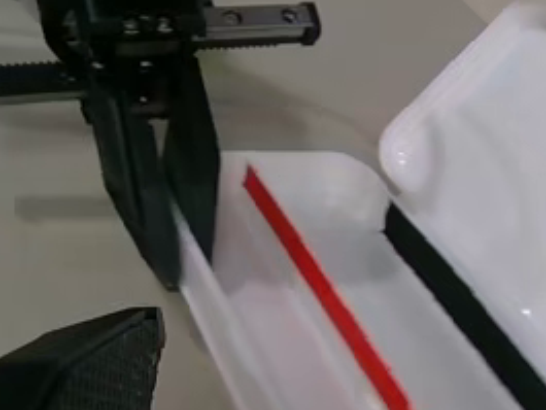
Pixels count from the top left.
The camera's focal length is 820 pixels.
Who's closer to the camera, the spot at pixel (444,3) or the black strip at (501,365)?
The black strip at (501,365), it seems.

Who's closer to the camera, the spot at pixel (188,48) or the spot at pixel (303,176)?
The spot at pixel (188,48), it seems.

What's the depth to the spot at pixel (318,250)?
I'd estimate 301 mm.

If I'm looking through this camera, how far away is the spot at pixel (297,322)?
Maybe 271 mm.

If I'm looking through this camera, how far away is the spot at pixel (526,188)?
About 279 mm from the camera.

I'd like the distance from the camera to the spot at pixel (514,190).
281 mm or so.

